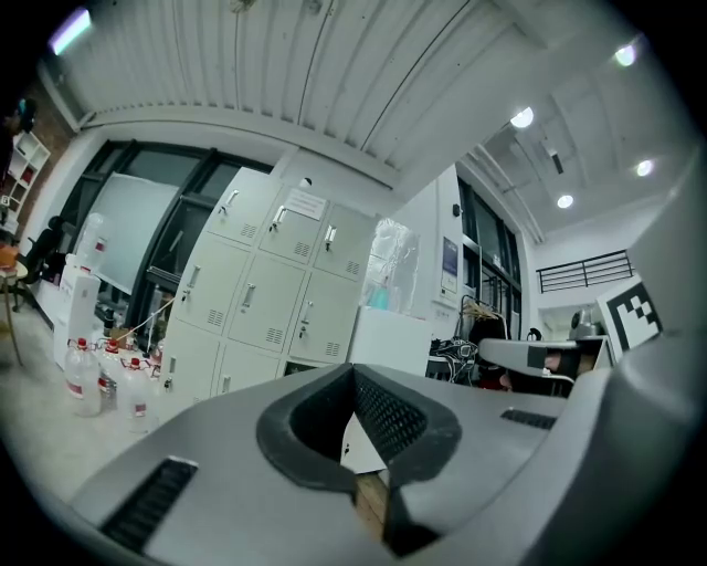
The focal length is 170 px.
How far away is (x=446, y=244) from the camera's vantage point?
1974 millimetres

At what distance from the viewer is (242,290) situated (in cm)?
69.6

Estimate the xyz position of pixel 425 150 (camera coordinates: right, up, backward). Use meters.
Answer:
(0.674, 1.223, -1.237)

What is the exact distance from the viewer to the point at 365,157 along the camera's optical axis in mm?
1582

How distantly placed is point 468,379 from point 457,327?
73.9 centimetres

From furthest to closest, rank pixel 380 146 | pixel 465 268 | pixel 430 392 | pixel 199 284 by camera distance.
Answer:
1. pixel 465 268
2. pixel 380 146
3. pixel 199 284
4. pixel 430 392

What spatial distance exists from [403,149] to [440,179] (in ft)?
4.030

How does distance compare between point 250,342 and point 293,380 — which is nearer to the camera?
point 293,380

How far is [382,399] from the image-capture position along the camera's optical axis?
0.073 meters

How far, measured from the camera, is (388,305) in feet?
3.196

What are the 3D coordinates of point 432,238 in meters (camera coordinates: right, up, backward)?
(0.967, 0.544, -1.887)

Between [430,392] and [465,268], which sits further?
[465,268]

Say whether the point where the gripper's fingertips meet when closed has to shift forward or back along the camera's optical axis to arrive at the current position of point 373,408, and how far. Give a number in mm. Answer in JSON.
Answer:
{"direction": "back", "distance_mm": 33}

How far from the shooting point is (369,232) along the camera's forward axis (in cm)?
100.3

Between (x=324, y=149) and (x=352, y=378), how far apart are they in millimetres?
1968

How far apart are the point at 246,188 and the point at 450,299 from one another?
2172 mm

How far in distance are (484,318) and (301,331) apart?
259.2 centimetres

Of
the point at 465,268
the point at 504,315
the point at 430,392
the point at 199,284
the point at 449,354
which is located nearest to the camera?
the point at 430,392

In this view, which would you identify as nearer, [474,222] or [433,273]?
[433,273]

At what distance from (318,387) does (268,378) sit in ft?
2.675

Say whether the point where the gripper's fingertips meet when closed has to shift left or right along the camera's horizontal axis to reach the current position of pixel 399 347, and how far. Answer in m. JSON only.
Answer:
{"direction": "right", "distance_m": 0.255}

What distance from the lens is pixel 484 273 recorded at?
308.3cm

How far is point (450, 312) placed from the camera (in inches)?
71.54

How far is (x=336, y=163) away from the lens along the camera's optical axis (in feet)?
5.141

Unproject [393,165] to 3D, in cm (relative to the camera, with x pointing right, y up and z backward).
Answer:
(47.1, 136.1, -167.1)

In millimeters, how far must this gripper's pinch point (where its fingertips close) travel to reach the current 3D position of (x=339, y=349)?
773

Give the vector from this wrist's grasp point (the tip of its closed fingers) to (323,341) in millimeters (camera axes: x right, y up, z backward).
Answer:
(-156, -236, -689)
